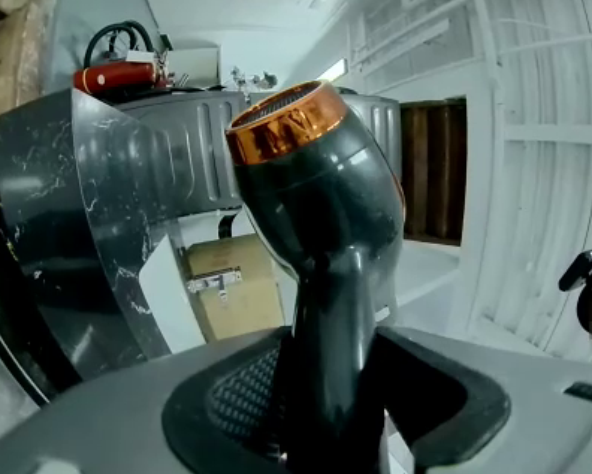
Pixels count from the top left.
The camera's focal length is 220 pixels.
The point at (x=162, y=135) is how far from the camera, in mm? Roughly 846 mm
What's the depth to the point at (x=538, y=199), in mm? Roughly 1035 mm
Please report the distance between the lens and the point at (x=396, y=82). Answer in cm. Roughly 182.1 cm
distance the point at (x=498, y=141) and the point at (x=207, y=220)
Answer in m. Roughly 2.171 m
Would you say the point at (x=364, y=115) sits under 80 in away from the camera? Yes
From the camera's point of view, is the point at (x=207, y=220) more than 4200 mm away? No
